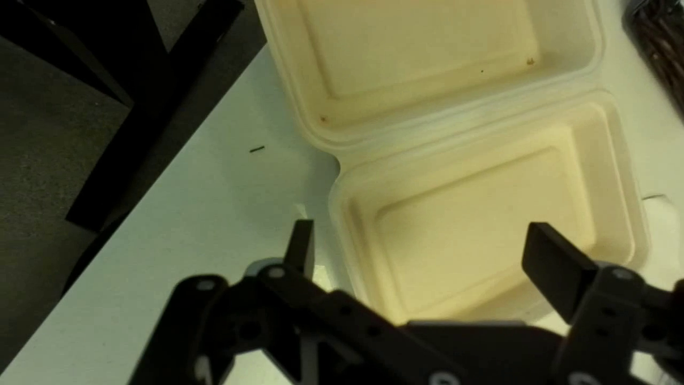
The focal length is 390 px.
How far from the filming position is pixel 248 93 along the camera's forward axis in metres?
0.244

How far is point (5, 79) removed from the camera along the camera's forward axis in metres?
0.839

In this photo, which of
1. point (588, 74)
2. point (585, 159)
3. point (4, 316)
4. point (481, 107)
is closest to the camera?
point (481, 107)

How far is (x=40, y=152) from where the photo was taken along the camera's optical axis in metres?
0.848

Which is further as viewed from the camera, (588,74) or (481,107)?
(588,74)

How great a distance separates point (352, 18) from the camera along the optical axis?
0.267 m

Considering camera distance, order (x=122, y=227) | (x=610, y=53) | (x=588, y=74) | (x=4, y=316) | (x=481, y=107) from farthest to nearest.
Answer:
(x=4, y=316)
(x=610, y=53)
(x=588, y=74)
(x=481, y=107)
(x=122, y=227)

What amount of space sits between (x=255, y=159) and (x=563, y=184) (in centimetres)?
23.5

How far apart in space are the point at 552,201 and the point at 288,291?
0.264m

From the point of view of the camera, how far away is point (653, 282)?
33.3 centimetres

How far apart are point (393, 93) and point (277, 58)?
0.094 m

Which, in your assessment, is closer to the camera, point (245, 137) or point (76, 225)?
point (245, 137)

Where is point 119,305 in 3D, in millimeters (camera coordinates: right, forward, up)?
(-125, 218, -62)

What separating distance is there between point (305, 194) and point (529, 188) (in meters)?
0.171

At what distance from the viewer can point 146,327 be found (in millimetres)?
222

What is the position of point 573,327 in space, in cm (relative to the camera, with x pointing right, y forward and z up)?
(5.0, 8.7, -2.9)

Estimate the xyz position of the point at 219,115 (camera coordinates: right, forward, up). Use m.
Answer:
(-0.076, 0.238, 0.048)

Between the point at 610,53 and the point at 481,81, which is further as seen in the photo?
the point at 610,53

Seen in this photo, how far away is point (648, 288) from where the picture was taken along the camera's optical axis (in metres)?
0.116

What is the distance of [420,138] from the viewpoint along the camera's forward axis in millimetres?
237

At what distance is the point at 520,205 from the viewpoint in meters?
0.294

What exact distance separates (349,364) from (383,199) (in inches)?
7.29
